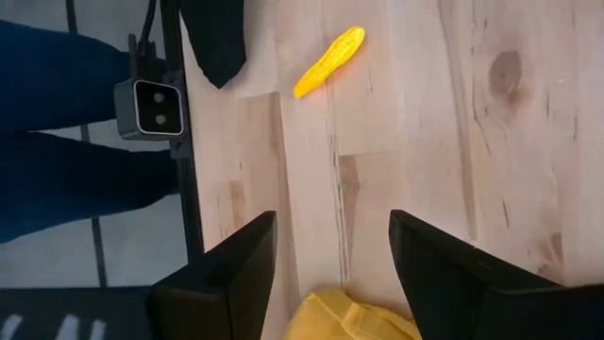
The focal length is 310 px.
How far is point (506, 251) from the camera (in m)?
0.190
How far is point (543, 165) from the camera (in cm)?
18.0
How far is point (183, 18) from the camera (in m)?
0.256
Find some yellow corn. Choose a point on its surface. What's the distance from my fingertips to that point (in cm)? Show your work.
Where the fingertips would meet: at (338, 222), depth ≈ 10.9 cm
Yellow corn: at (343, 48), depth ≈ 21.0 cm
Ahead = object depth - fingertip depth = 21.0 - 10.9 = 10.1 cm
Right of the fingertips ≈ 1.3 cm
Down from the fingertips ≈ -10.2 cm
Straight-line distance = √(ahead² + right² + down²) = √(10.1² + 1.3² + (-10.2)²) = 14.4 cm
